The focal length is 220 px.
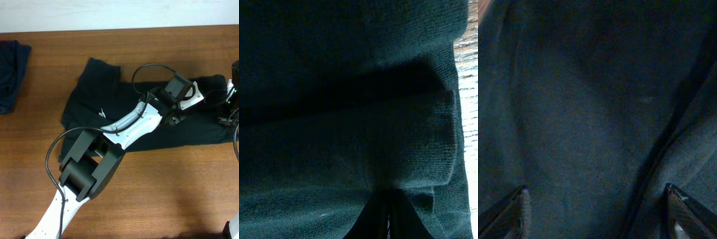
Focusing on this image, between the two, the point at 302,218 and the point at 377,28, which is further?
the point at 302,218

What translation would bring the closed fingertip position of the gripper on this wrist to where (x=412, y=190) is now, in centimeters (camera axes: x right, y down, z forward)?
(1.1, -0.3, -0.2)

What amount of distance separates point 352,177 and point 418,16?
0.06m

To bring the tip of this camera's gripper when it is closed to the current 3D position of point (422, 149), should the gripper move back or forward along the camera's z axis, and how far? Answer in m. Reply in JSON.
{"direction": "back", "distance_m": 0.019}

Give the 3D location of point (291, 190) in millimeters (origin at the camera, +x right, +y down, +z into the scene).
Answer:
(-28, 30, 96)

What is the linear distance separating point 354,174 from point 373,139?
0.02 meters

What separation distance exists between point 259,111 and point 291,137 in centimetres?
1.4

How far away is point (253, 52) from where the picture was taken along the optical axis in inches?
2.75

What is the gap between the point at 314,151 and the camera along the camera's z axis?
0.08 metres

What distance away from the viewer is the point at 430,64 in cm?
6.7

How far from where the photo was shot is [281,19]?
6.4cm

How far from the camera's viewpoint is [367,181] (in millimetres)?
85

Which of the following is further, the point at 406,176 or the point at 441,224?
the point at 441,224

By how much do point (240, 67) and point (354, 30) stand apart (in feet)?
0.12

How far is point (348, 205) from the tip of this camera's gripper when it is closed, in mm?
19

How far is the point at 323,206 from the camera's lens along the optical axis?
0.333 feet

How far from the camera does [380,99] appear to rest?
7.4 cm

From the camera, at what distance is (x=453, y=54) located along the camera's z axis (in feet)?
0.21

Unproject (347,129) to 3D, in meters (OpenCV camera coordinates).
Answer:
(-0.004, 0.003, 0.078)

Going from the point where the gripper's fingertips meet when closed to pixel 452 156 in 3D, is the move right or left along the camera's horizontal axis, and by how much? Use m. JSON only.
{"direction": "right", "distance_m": 0.022}

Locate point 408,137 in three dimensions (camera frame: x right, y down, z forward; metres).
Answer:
(0.018, 0.006, 0.074)

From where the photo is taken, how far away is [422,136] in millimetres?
74

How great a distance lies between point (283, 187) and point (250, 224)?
0.04 meters

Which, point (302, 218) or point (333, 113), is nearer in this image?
point (333, 113)

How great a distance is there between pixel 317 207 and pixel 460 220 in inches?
2.83
